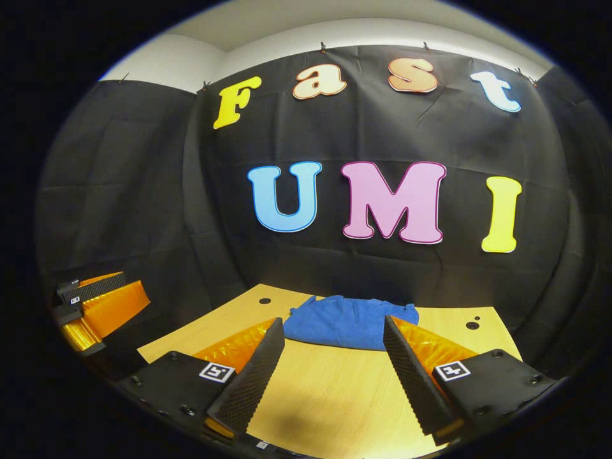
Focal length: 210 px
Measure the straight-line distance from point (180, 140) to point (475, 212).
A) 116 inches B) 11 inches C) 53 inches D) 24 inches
C)
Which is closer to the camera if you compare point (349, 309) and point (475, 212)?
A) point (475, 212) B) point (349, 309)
A)
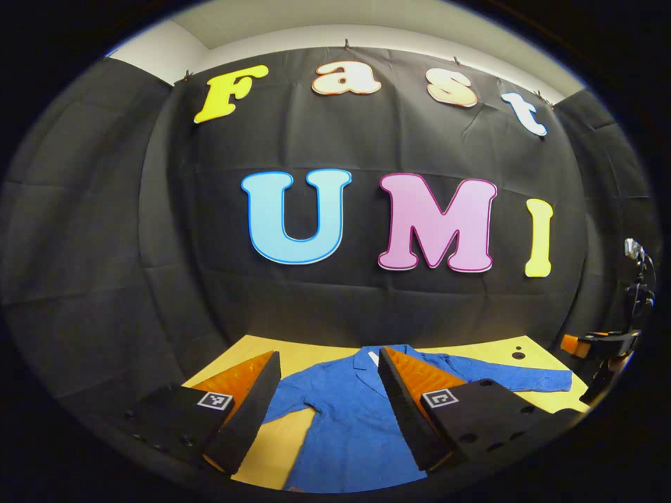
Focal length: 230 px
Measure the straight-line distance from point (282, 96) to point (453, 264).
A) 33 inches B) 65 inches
A)
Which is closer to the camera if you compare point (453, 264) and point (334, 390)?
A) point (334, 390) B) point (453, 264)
A)
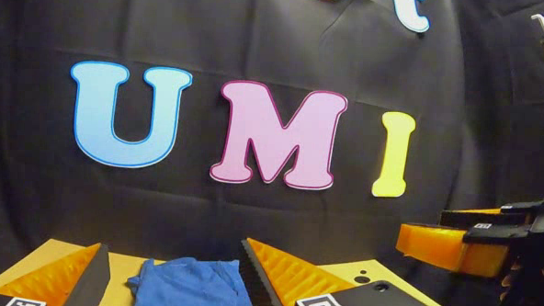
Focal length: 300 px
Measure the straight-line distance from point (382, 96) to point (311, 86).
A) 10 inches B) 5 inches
A)
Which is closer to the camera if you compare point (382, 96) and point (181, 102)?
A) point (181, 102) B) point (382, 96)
A)
